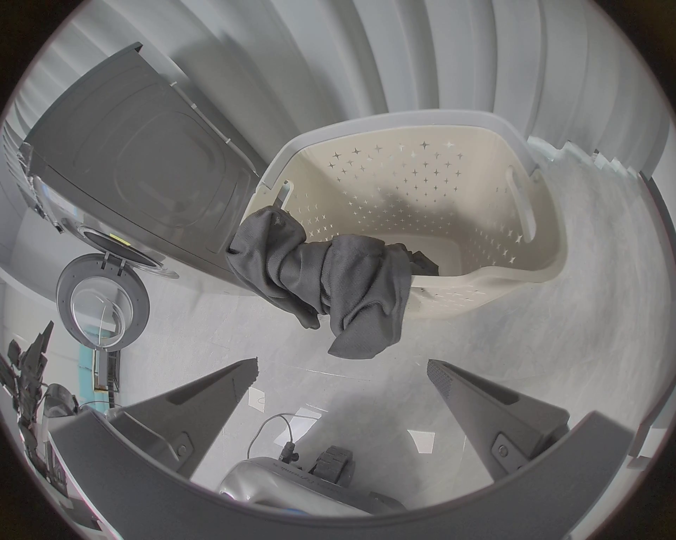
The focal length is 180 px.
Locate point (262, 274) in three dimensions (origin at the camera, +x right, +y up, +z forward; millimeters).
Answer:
(-84, -6, 194)

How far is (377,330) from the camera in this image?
16.1 centimetres

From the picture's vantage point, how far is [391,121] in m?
0.232

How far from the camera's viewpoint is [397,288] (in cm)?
16.2

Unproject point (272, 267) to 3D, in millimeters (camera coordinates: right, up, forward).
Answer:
(-71, 1, 192)

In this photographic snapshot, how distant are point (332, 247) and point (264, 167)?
2.320ft

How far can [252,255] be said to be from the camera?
18.8 cm

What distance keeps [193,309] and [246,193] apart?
73.6 centimetres

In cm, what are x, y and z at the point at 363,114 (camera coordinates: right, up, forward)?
(8.4, 52.0, 49.6)

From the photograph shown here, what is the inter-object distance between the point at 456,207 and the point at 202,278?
71.4 cm

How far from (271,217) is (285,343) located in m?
0.467

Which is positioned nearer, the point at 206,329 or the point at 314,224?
the point at 314,224

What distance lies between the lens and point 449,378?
0.246 feet

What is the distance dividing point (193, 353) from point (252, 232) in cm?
93.6

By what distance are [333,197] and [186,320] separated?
1.036 meters

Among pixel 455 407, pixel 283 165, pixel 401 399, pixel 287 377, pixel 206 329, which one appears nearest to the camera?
pixel 455 407

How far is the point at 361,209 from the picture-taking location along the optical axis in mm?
463

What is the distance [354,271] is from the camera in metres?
0.164

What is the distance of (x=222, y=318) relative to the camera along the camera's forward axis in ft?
2.304

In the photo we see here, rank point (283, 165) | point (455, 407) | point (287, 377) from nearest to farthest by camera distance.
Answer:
point (455, 407) → point (283, 165) → point (287, 377)

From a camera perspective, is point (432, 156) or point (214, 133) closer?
point (432, 156)

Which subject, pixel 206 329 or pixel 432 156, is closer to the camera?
pixel 432 156

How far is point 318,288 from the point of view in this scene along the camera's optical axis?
18.9 cm
